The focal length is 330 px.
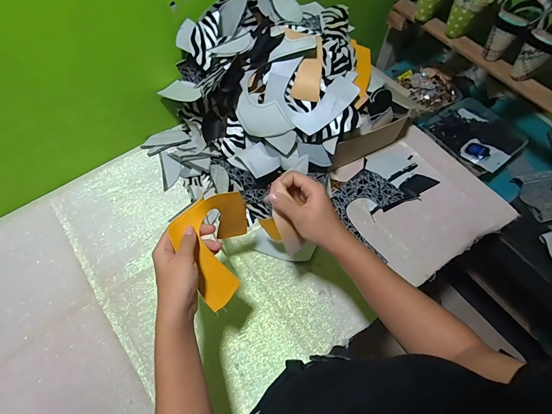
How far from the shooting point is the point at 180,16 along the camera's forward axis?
23.39 inches

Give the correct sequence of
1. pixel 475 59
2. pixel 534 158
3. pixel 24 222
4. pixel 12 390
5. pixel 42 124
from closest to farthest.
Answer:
pixel 12 390, pixel 42 124, pixel 24 222, pixel 475 59, pixel 534 158

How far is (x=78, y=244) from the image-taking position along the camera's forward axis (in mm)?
646

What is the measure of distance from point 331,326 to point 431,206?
331mm

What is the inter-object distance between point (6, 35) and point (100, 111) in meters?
0.20

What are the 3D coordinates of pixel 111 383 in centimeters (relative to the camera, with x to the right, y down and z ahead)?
(-27.5, 29.4, 54.0)

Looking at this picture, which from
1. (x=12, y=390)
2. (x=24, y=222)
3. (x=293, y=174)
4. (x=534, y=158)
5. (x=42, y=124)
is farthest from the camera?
(x=534, y=158)

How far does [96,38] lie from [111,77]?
0.257 feet

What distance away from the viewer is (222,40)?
623 mm

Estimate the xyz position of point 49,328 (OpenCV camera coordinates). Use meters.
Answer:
(-0.409, 0.219, 0.580)

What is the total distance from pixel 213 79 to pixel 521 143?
0.80 metres

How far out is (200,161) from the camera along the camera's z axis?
725mm

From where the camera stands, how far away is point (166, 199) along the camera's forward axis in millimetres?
700

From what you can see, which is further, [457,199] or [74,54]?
[457,199]

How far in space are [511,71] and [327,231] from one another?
2.046 ft

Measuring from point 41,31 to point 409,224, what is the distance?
73.2 cm

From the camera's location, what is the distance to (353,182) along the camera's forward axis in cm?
71.1

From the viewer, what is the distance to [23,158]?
0.62m

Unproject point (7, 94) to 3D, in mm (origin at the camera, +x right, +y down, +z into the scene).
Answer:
(-447, -187, 532)

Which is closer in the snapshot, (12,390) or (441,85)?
(12,390)

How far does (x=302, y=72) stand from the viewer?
595mm

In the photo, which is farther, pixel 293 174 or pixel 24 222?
pixel 24 222

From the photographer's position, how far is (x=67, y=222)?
0.67 m
